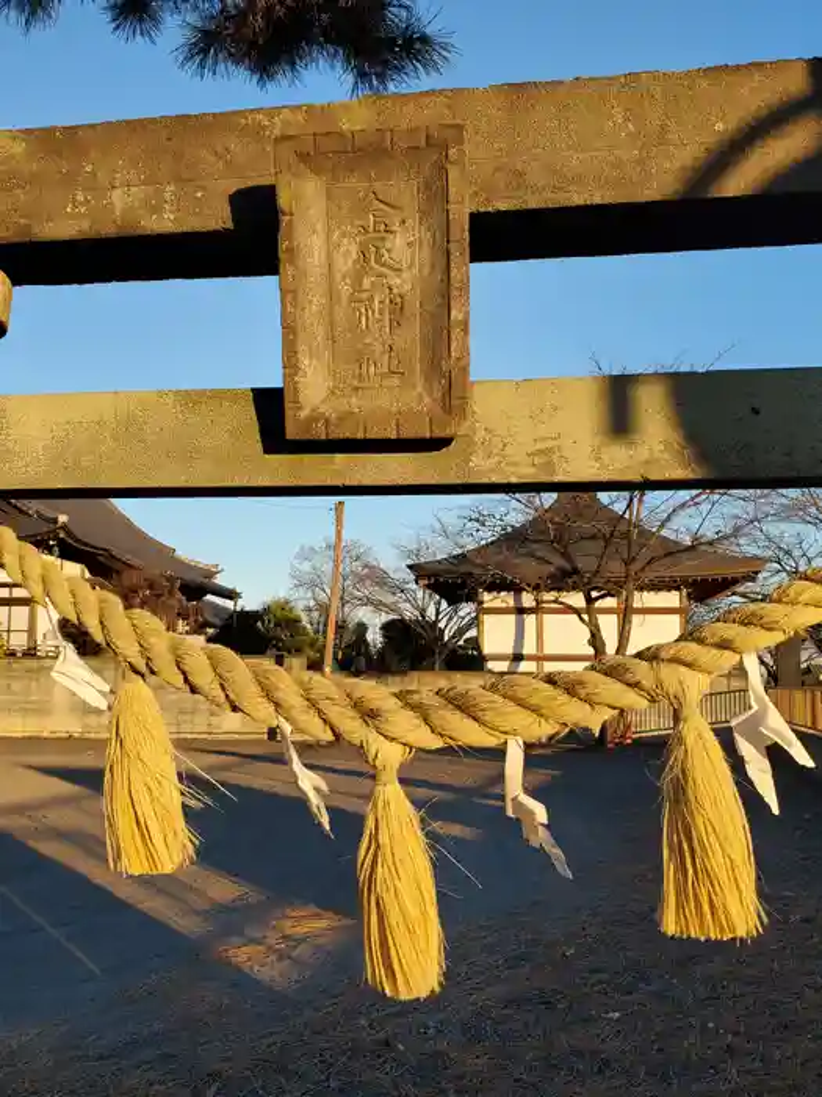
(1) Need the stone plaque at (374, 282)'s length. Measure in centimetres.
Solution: Approximately 70.9 cm.
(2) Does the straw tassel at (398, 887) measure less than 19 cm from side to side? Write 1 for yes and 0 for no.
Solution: 1
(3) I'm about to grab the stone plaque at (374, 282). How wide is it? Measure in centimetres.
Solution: Roughly 43.1 cm.
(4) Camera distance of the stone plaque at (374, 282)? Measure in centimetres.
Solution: That's 292.5 cm.
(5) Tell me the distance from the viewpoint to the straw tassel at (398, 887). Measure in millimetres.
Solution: Roughly 2476 mm.
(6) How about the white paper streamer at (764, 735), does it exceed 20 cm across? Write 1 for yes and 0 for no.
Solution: 0
